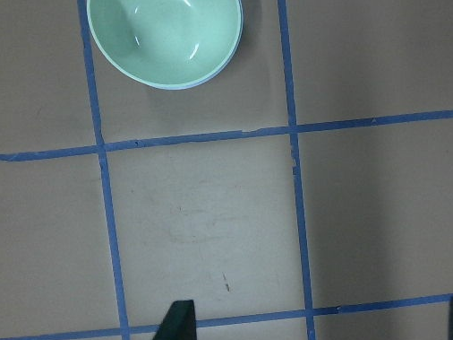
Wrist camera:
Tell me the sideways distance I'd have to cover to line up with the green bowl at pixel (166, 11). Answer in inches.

To be in line with the green bowl, the fingertips should slide 6.2 inches left.

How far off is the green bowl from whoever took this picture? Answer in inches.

The camera depth at the green bowl is 19.3 inches.

